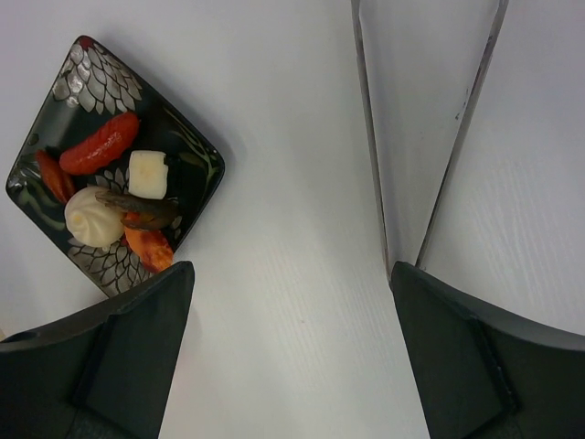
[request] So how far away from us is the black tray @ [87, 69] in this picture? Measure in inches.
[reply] 13.0 inches
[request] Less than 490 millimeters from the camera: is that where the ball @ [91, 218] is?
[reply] Yes
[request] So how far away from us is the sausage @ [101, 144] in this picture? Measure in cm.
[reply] 31.7 centimeters
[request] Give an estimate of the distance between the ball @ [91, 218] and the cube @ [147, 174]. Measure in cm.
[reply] 6.9 centimeters
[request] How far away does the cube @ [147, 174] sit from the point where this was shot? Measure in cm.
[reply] 31.3 centimeters
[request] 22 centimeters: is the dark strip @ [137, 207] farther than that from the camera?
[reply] Yes
